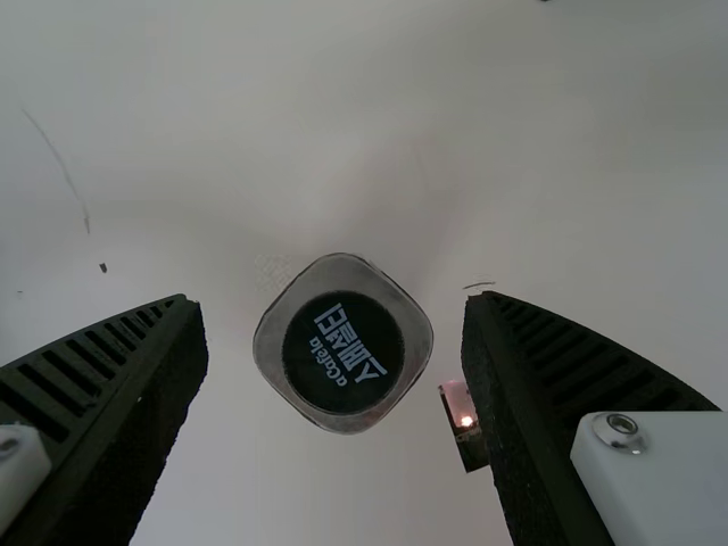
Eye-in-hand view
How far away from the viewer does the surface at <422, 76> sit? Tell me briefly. Depth: 320 mm.
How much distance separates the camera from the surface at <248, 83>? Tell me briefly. About 315 mm.
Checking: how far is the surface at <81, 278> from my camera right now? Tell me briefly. The depth is 298 mm.
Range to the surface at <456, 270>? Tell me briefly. 308 mm.
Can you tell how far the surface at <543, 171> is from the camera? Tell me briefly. 317 mm, roughly.
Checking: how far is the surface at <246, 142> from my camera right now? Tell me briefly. Roughly 311 mm.
